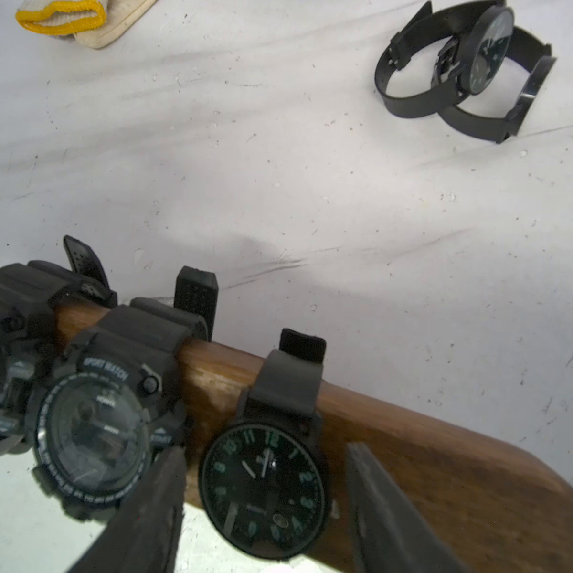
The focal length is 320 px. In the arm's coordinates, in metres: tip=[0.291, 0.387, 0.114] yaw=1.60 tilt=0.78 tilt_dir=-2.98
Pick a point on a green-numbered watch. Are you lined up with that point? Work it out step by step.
Green-numbered watch: pixel (266, 485)
Spot straight below the gripper: (263, 463)
Error right in the image ≈ 0.000 m
Error up in the image ≈ -0.006 m
Image right, in the arm's axes = (cos(yaw), sin(yaw)) = (cos(1.60), sin(1.60)) = (-0.029, 1.000)
Image up, in the arm's axes = (-sin(yaw), cos(yaw)) = (-1.000, -0.029)
Move = error right × image right + error up × image up = 0.000 × (-0.029, 1.000) + (-0.006) × (-1.000, -0.029) = (0.006, 0.000) m
New position = tip + move = (0.291, 0.387) + (0.006, 0.000) = (0.297, 0.387) m
Length of the move = √(0.006² + 0.000²) = 0.006 m
Lined up (within 0.02 m)? 0.006 < 0.02, so yes
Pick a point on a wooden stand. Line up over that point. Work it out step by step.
Wooden stand: pixel (428, 461)
Spot straight below the gripper: (263, 463)
Error right in the image ≈ 0.048 m
Error up in the image ≈ 0.001 m
Image right, in the arm's axes = (cos(yaw), sin(yaw)) = (cos(1.60), sin(1.60)) = (-0.029, 1.000)
Image up, in the arm's axes = (-sin(yaw), cos(yaw)) = (-1.000, -0.029)
Move = error right × image right + error up × image up = 0.048 × (-0.029, 1.000) + 0.001 × (-1.000, -0.029) = (-0.002, 0.048) m
New position = tip + move = (0.291, 0.387) + (-0.002, 0.048) = (0.289, 0.435) m
Length of the move = √((-0.002)² + 0.048²) = 0.048 m
Already lined up (within 0.02 m)? 0.048 ≥ 0.02, so no
